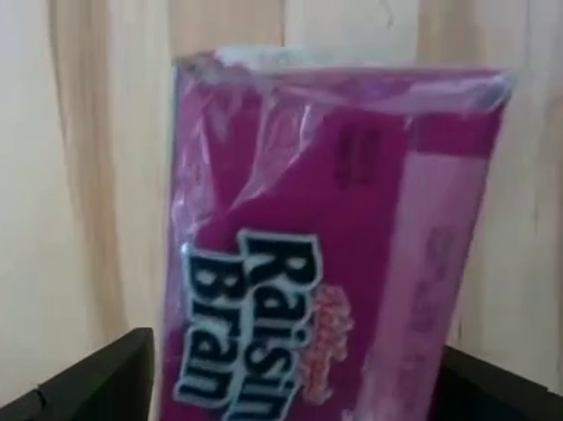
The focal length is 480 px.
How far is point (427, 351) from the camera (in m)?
0.065
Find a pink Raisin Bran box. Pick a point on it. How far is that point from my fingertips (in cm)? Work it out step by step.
Where the fingertips would meet: at (277, 350), depth ≈ 11.0 cm
Pink Raisin Bran box: at (332, 158), depth ≈ 5.8 cm
Forward = object depth − fingertip depth = 5.8 − 11.0 = -5.2 cm
Right of the fingertips ≈ 0.2 cm
Down from the fingertips ≈ -3.2 cm
Distance = √(forward² + right² + down²) = √((-5.2)² + 0.2² + (-3.2)²) = 6.1 cm
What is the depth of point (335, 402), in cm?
6.7
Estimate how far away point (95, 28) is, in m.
0.169
